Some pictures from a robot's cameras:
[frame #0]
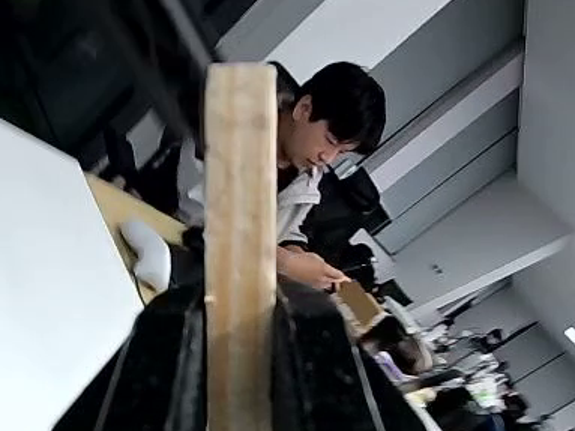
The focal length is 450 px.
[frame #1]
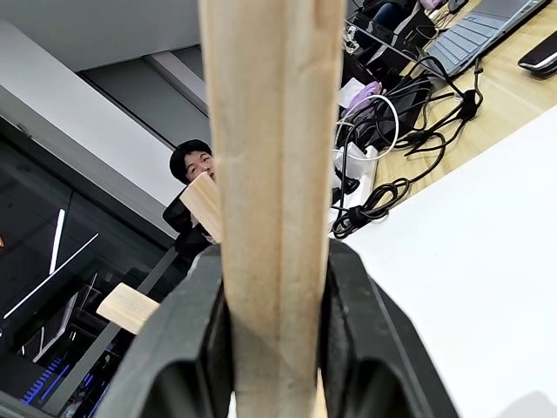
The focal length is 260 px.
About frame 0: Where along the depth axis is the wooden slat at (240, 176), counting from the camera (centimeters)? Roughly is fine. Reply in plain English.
9 centimetres from the camera.

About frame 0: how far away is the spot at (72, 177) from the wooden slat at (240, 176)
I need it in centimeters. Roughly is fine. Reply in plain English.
62 centimetres or so.

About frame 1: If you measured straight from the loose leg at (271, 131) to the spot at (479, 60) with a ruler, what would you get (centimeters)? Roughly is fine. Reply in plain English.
~66 centimetres

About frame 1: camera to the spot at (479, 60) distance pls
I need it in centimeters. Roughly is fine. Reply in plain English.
50 centimetres from the camera.

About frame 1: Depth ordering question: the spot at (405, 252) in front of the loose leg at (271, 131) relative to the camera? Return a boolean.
false

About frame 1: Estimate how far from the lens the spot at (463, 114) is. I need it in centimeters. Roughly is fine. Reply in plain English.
That's 41 centimetres.

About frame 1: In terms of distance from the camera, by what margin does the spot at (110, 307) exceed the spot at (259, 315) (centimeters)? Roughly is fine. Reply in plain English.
20 centimetres.

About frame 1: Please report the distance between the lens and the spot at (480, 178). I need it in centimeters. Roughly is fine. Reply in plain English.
It's roughly 29 centimetres from the lens.

